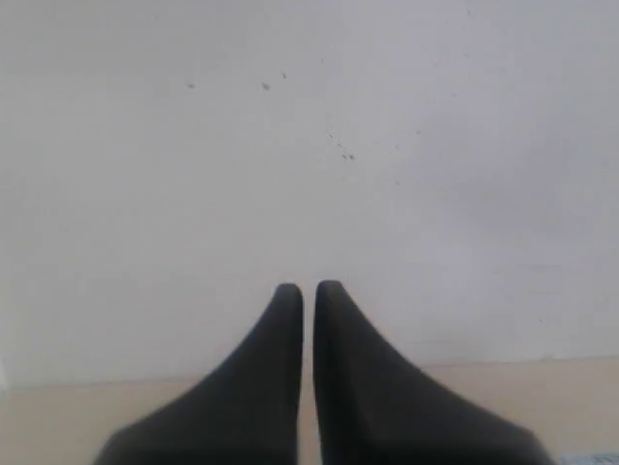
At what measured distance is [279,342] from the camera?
0.281ft

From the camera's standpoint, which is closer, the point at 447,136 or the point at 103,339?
the point at 447,136

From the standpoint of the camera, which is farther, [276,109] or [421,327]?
[421,327]

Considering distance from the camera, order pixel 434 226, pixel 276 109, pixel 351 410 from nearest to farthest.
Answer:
pixel 351 410 < pixel 276 109 < pixel 434 226

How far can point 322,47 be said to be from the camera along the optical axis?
1.760 ft

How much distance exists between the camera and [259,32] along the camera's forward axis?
1.729 ft

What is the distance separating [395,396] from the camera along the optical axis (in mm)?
68

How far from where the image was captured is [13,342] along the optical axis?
673 millimetres

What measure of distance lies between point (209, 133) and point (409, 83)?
0.793 ft

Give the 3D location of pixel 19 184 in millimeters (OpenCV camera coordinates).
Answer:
(-350, -58, 586)

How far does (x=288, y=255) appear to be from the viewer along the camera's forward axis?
643 mm

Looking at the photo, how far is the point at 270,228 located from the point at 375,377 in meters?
0.556

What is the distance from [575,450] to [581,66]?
44.2cm

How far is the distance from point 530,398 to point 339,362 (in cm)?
66.8

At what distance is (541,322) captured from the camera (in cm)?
71.7

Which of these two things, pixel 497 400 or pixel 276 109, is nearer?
pixel 276 109

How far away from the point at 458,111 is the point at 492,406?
378mm

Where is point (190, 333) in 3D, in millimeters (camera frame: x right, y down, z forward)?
(-168, 142, 689)

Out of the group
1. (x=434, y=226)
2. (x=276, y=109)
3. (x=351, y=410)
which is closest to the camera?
(x=351, y=410)

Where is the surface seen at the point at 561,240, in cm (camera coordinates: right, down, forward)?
(34.1, 1.0, 66.1)

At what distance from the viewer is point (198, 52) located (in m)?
0.532

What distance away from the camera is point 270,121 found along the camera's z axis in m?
0.567

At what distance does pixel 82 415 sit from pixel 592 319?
0.724 meters
